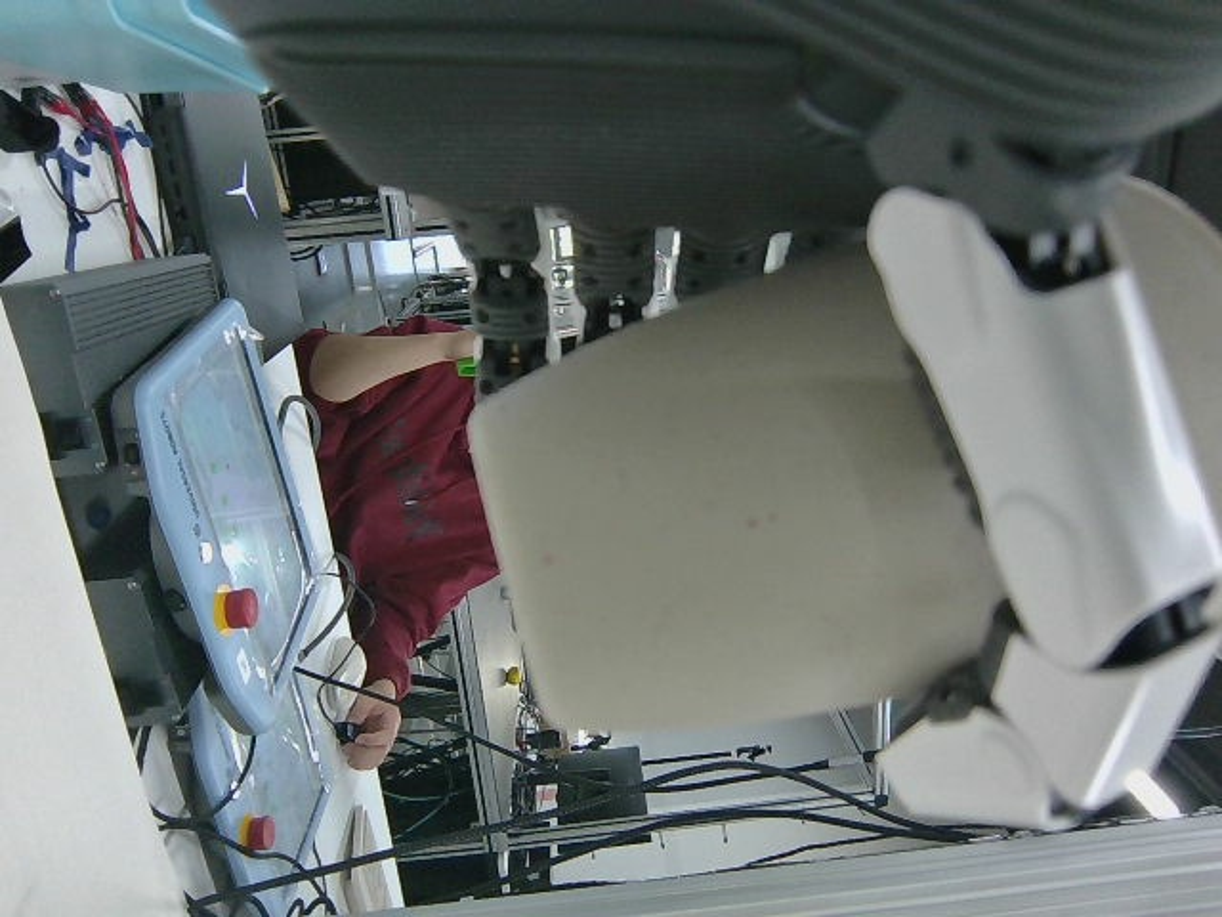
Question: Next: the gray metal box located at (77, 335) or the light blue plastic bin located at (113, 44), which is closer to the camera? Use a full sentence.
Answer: The nearer to the camera, of the gray metal box located at (77, 335) and the light blue plastic bin located at (113, 44), is the light blue plastic bin.

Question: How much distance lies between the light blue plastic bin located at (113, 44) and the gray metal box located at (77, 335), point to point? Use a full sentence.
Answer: The actual distance between the light blue plastic bin located at (113, 44) and the gray metal box located at (77, 335) is close to 182 millimetres.

